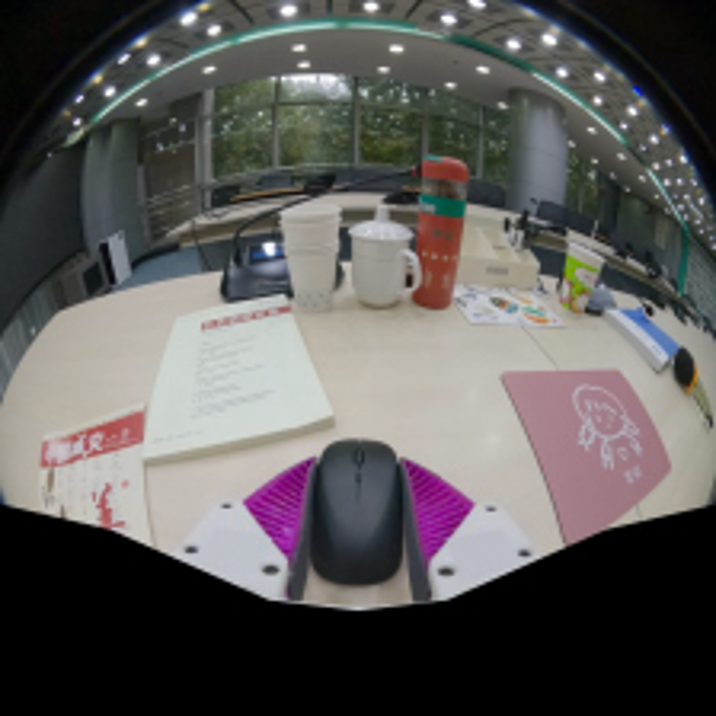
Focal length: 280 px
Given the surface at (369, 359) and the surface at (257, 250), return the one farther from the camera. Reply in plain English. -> The farther one is the surface at (257, 250).
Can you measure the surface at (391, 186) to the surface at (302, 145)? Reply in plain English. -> I get 291.8 cm.
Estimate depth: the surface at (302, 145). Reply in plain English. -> I'd say 369.6 cm.
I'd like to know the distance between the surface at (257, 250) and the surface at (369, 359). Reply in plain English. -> Somewhere around 32.5 cm.
